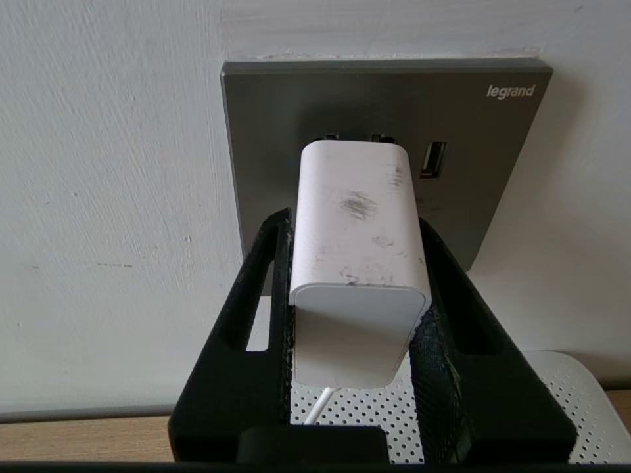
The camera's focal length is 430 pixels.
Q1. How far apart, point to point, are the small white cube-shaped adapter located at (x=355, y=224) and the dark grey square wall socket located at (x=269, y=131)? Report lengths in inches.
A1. 1.7

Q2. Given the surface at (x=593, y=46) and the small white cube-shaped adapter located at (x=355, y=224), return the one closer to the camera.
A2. small white cube-shaped adapter located at (x=355, y=224)

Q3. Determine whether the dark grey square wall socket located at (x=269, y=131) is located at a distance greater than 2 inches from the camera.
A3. yep

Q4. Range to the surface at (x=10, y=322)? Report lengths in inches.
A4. 7.3

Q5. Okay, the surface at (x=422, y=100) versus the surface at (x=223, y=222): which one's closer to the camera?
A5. surface at (x=422, y=100)

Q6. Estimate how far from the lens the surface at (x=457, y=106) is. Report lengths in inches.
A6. 4.6

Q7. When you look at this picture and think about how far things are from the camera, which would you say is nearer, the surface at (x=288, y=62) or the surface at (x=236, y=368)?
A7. surface at (x=236, y=368)

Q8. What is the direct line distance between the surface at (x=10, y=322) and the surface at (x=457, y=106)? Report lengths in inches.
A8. 7.9

